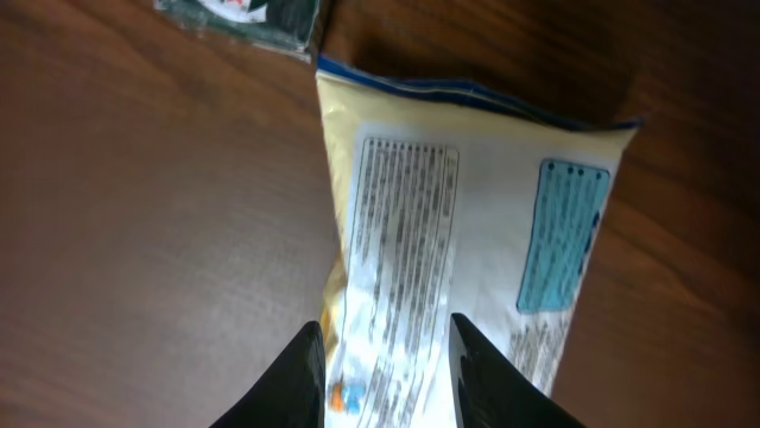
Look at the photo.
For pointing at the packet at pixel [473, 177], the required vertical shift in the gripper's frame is up.
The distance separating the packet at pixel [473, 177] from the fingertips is 2.9 in.
